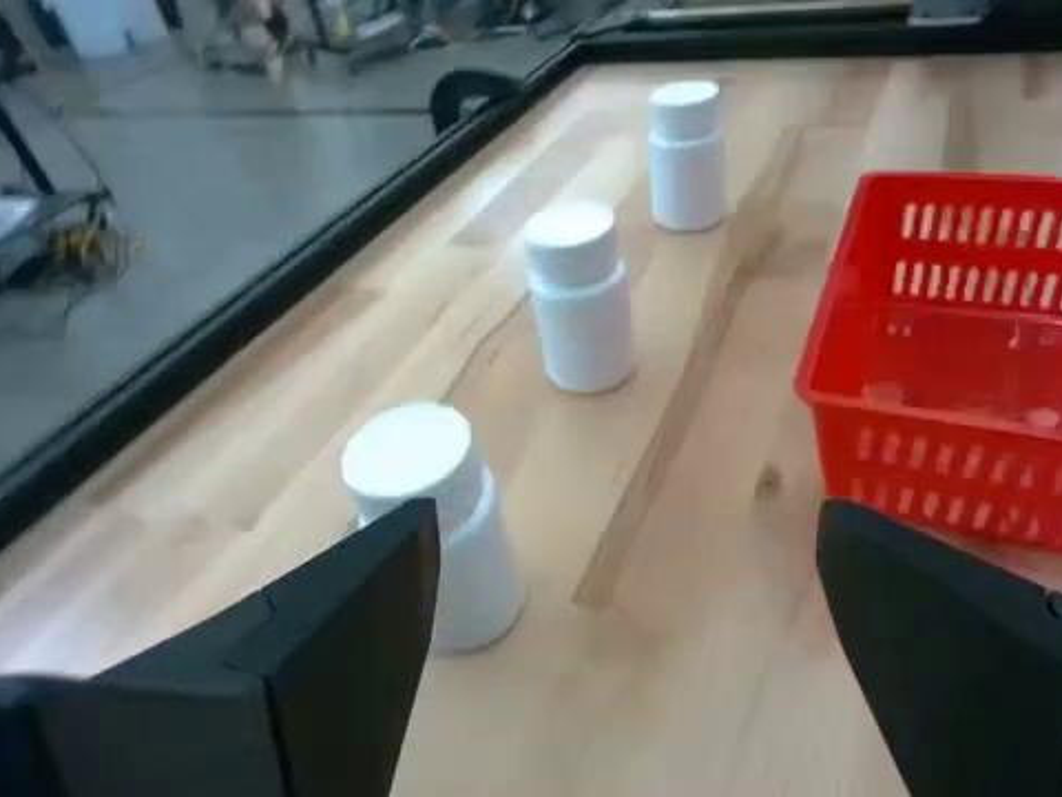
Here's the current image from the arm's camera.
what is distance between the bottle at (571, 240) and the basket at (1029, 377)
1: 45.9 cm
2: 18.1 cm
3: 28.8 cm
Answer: 2
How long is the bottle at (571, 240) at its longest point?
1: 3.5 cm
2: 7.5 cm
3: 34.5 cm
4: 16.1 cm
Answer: 2
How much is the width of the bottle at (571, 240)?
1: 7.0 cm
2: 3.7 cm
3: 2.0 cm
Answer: 2
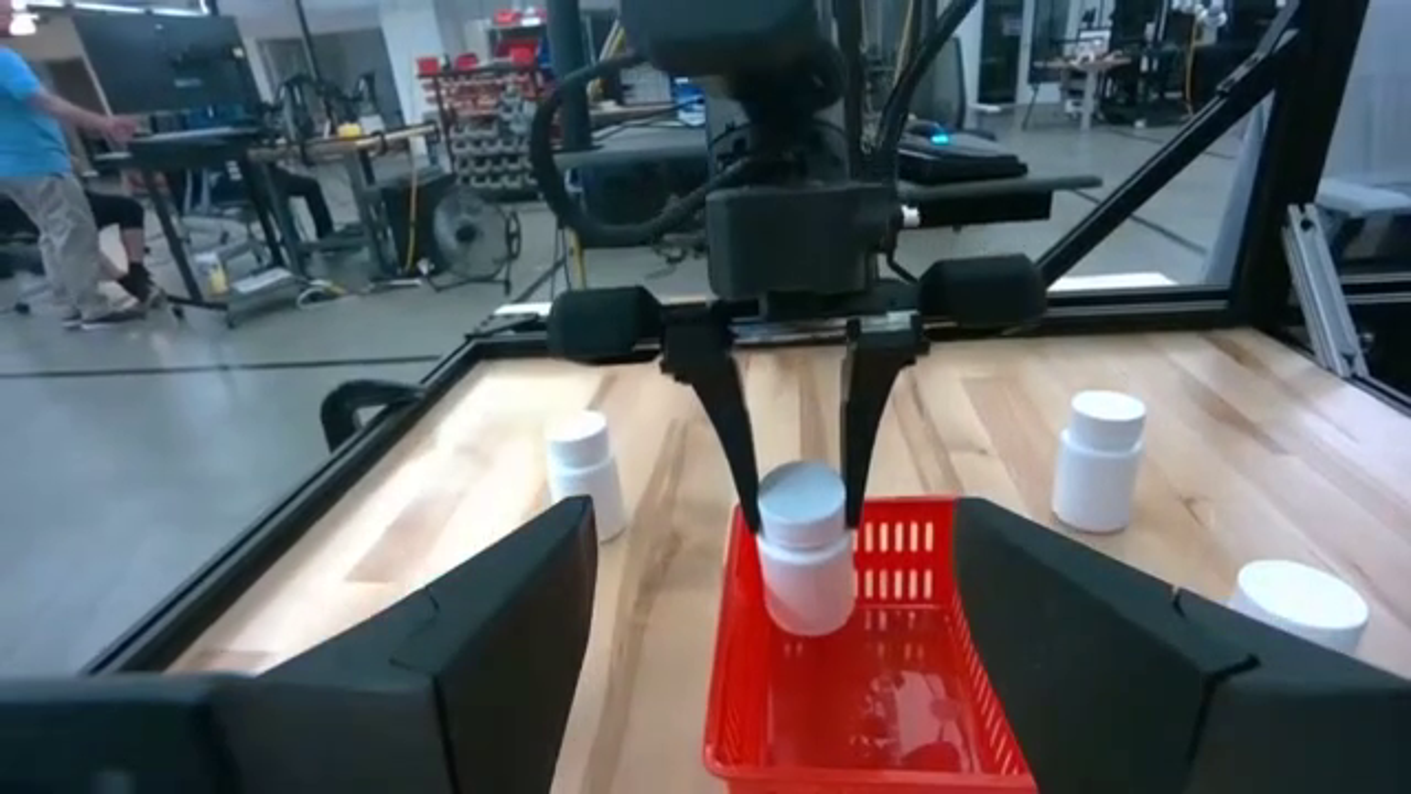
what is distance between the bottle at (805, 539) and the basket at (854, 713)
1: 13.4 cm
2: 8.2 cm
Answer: 2
